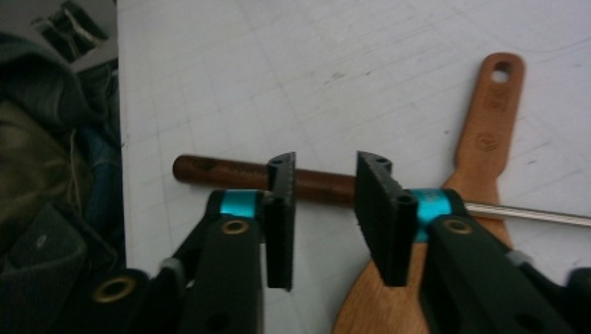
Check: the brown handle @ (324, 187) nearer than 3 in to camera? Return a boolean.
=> false
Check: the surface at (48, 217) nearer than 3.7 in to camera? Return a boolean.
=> false
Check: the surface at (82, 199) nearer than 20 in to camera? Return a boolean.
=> true
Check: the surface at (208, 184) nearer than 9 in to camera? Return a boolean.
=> true
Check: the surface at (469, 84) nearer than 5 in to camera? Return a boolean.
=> false
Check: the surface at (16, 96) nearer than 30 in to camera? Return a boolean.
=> true
